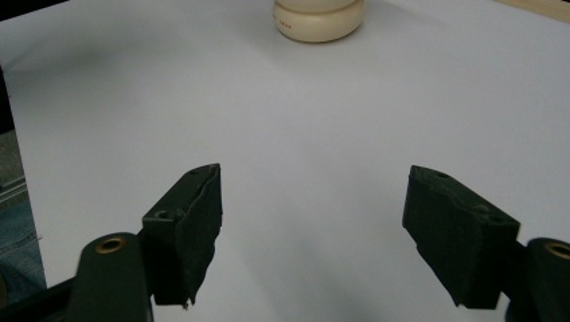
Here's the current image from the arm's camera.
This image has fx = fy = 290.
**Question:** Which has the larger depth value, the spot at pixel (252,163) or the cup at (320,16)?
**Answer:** the cup at (320,16)

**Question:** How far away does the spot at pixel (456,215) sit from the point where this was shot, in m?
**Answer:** 0.074 m

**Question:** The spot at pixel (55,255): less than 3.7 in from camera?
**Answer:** nope

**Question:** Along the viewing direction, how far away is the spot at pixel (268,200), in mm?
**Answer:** 205 mm

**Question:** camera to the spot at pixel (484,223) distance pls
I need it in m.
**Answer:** 0.066 m

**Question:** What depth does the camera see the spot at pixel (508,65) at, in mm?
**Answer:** 268 mm

